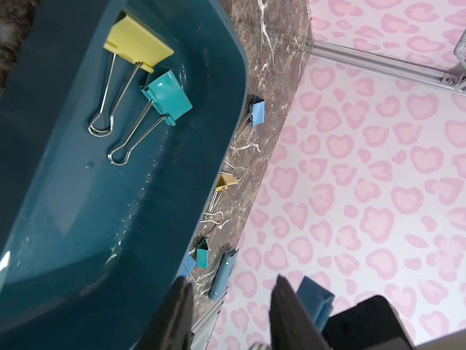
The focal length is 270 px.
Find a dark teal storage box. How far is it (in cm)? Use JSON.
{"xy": [31, 303], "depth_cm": 19.0}
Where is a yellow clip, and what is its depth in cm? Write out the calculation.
Position in the image: (133, 42)
Opposite edges: (127, 59), (150, 30)
Apparent size = sqrt((150 - 127)^2 + (59 - 30)^2) = 37 px
Real size ≈ 2.6 cm
Depth = focal length * real size / apparent size = 270 * 2.6 / 37 = 19.0 cm
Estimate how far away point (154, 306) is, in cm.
23.5
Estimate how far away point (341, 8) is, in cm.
58.4
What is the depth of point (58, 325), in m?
0.20
